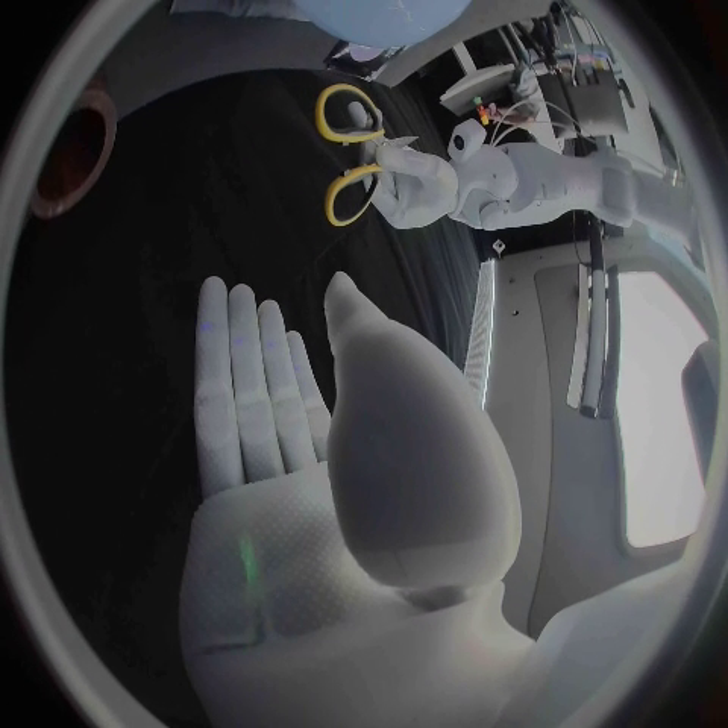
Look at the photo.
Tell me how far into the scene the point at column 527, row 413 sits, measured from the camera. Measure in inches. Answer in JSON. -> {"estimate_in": 46.4}
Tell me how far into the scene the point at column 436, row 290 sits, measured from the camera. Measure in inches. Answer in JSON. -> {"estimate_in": 53.5}
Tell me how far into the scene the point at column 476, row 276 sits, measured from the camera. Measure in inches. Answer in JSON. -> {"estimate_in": 90.2}
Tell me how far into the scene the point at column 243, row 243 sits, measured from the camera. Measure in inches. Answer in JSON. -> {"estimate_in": 18.6}
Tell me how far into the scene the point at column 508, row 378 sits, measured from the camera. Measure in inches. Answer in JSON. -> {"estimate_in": 56.0}
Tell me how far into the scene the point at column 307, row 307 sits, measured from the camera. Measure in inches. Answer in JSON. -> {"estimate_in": 25.7}
